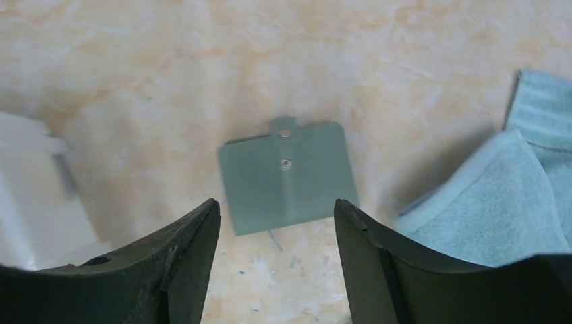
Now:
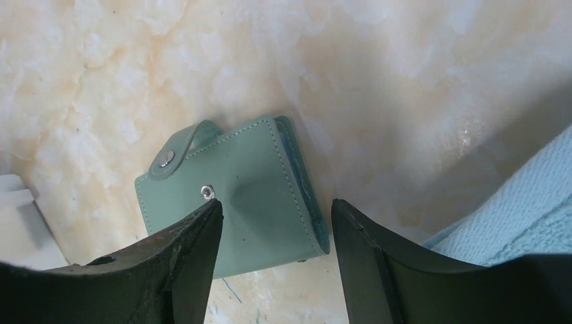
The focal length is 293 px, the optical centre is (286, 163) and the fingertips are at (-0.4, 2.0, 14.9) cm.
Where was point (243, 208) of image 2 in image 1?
[311, 178]
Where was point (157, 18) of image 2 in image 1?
[258, 40]
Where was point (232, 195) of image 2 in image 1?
[303, 168]
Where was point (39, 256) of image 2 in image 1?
[70, 207]
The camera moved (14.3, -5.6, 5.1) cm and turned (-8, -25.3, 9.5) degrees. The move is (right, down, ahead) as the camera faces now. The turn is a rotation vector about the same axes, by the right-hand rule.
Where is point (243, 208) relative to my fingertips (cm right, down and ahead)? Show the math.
In image 1: (311, 178)
Lens distortion: small
Without the rotation = (311, 178) rotated by (8, 25.3, -9.5) degrees = (455, 119)
Disparity in x = 455 - 243 = 212 px
Pixels from centre = 455 - 286 = 169 px
Depth = (focal length × move right - pixels from centre × move ahead) / disparity = (293 × 14.3 - 169 × 5.1) / 212 = (4189.9 - 861.9) / 212 = 3328 / 212 = 15.7 cm
Right of the camera = (x - centre x) × depth / focal length = (243 - 286) × 15.7 / 293 = -2.3 cm
Down from the camera = (y - centre y) × depth / focal length = (208 - 163) × 15.7 / 293 = 2.4 cm
From the fingertips = (right, down, depth) - fingertips = (-2.3, 2.4, 15.7) - (-0.4, 2.0, 14.9) = (-1.9, 0.4, 0.8) cm
Between the fingers? yes
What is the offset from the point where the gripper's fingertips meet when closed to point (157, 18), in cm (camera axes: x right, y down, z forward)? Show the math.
In image 1: (258, 40)
Lens distortion: small
Without the rotation = (258, 40) rotated by (8, 25.3, -9.5) degrees = (367, -23)
Disparity in x = 367 - 157 = 210 px
Pixels from centre = 367 - 286 = 81 px
Depth = (focal length × move right - pixels from centre × move ahead) / disparity = (293 × 14.3 - 81 × 5.1) / 210 = (4189.9 - 413.1) / 210 = 3776.8 / 210 = 18.0 cm
Right of the camera = (x - centre x) × depth / focal length = (157 - 286) × 18.0 / 293 = -7.9 cm
Down from the camera = (y - centre y) × depth / focal length = (18 - 163) × 18.0 / 293 = -8.9 cm
From the fingertips = (right, down, depth) - fingertips = (-7.9, -8.9, 18.0) - (-0.4, 2.0, 14.9) = (-7.5, -10.9, 3.1) cm
Between the fingers? no
